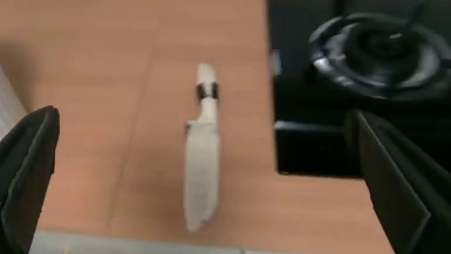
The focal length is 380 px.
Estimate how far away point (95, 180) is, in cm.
46.8
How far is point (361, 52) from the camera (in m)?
0.57
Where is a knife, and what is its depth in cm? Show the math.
Location: (203, 130)
Endpoints: (186, 147), (218, 148)
Size in pixels = √((218 − 186)² + (148 − 147)²) = 32 px
True size ≈ 3.9 cm
Depth = focal length × true size / size in pixels = 380 × 3.9 / 32 = 46.3 cm
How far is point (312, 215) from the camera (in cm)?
42.7
